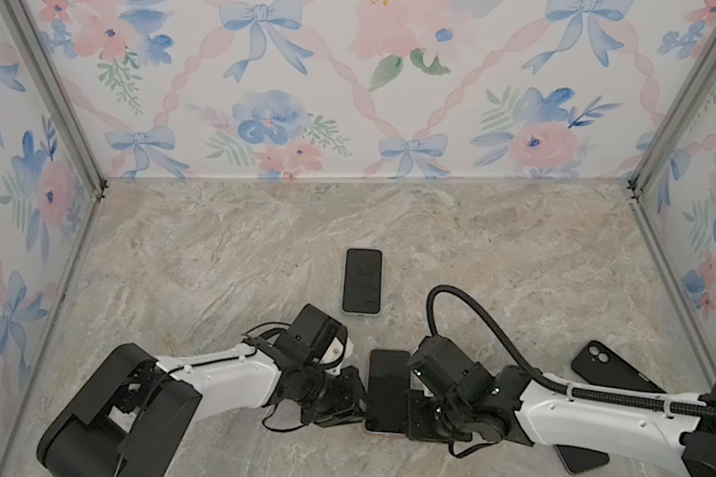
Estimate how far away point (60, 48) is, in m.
1.02
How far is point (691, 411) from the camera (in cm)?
48.8
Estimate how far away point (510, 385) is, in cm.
64.7
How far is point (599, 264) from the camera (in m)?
1.10
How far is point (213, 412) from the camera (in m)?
0.53
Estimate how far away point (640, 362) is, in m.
0.97
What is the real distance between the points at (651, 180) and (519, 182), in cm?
27.8
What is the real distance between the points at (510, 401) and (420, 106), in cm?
67.0
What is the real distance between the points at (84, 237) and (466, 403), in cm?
88.1
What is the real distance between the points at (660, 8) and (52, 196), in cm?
115.1
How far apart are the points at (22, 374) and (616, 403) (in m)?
0.93
